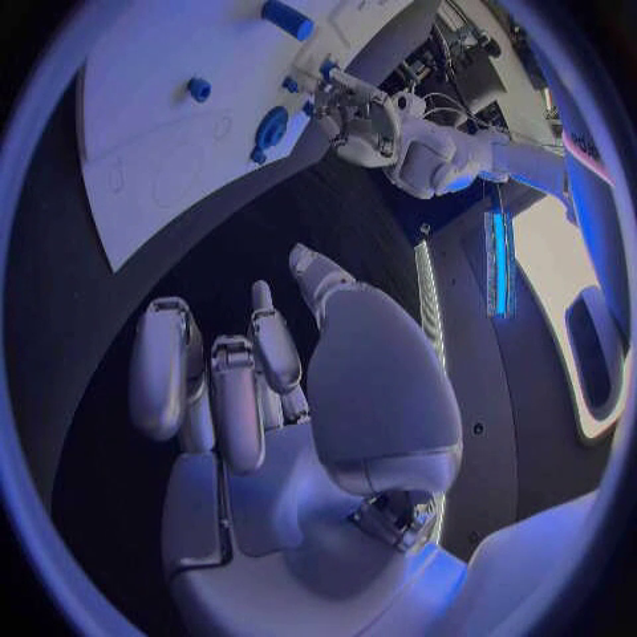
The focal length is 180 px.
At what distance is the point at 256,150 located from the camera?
0.217m

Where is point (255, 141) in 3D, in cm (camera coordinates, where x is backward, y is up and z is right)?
(-20.3, 20.6, -8.4)

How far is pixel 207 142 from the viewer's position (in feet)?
0.432

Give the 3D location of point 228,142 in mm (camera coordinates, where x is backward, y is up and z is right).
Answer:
(-161, 169, -102)

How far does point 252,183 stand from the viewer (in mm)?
325

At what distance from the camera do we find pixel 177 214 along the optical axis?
165 mm

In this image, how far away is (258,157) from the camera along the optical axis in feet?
0.738

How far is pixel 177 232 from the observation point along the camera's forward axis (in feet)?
0.660

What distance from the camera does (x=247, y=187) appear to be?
1.042 ft

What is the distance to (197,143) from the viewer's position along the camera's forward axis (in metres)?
0.121

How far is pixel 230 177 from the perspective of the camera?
0.222m

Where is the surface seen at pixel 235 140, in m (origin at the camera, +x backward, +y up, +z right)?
(-0.168, 0.177, -0.097)
